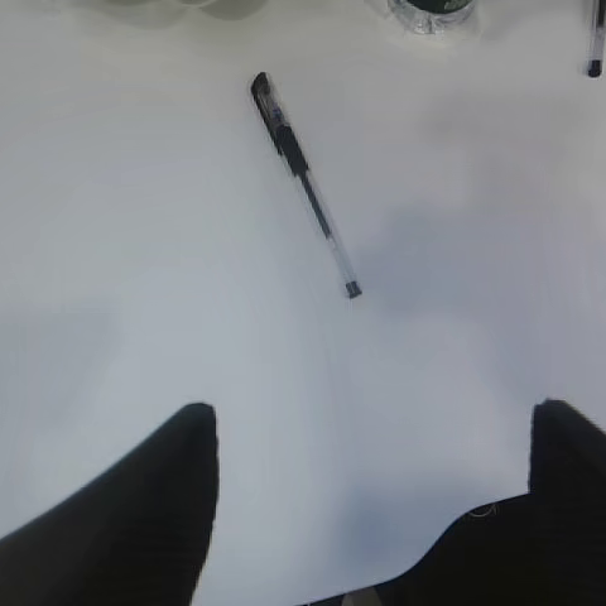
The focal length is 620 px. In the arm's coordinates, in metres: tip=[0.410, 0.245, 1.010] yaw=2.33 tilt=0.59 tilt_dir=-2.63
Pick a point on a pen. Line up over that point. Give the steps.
Pen: at (280, 131)
Going straight down, the gripper lands at: (302, 420)
Error right in the picture: about -0.018 m
Error up in the picture: about 0.171 m
Picture right, in the arm's axes = (cos(yaw), sin(yaw)) = (cos(2.33), sin(2.33)) = (-0.688, 0.725)
Picture up, in the arm's axes = (-sin(yaw), cos(yaw)) = (-0.725, -0.688)
Move = error right * picture right + error up * picture up = -0.018 * (-0.688, 0.725) + 0.171 * (-0.725, -0.688) = (-0.112, -0.131) m
Target = tip + move = (0.410, 0.245) + (-0.112, -0.131) = (0.298, 0.114) m
Distance to move = sqrt((-0.112)^2 + (-0.131)^2) = 0.172 m
Lined up before the move (within 0.02 m)? 0.172 >= 0.02, so no
